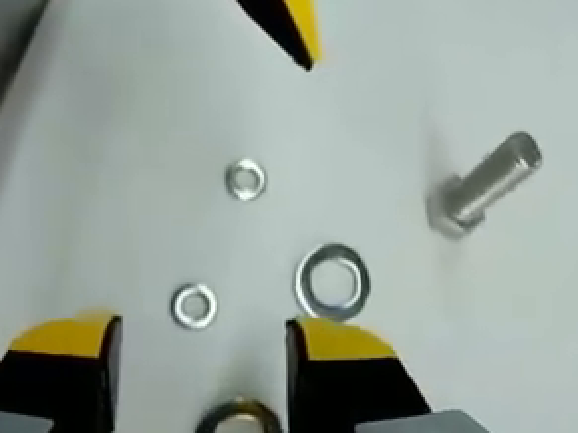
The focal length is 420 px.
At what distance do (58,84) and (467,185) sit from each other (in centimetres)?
21.3

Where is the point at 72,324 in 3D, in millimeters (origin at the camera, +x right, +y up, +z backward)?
(-50, -28, -91)

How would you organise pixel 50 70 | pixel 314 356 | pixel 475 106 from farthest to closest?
pixel 475 106 > pixel 50 70 > pixel 314 356

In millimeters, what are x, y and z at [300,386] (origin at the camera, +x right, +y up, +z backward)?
(4, -37, -87)

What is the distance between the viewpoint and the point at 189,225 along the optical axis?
0.181m

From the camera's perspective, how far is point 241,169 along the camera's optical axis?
197 mm

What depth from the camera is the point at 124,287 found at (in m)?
0.165

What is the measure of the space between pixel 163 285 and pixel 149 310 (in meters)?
0.013

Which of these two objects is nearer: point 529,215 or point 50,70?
point 50,70

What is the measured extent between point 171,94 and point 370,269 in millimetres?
131

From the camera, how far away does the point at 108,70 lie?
0.654ft

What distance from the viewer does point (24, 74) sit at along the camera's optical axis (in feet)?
0.610

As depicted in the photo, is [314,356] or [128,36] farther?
[128,36]

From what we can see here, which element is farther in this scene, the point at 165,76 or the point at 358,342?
the point at 165,76

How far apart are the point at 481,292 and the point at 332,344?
142 millimetres

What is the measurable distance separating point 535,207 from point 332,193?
0.140 meters

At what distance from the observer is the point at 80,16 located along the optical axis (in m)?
0.208

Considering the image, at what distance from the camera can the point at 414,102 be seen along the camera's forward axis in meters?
0.240

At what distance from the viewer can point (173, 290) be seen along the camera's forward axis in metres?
0.169

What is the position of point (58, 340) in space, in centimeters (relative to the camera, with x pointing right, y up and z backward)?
(-5.0, -3.1, -8.3)

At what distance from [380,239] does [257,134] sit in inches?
3.14

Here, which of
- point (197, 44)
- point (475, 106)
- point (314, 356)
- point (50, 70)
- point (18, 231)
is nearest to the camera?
point (314, 356)

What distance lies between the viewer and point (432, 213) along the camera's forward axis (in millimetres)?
209
